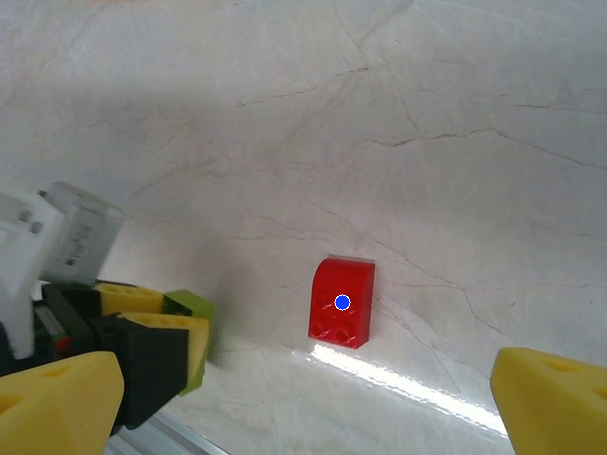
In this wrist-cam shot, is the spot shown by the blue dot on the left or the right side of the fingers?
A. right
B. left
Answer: A
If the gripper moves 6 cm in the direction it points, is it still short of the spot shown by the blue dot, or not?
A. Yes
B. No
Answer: A
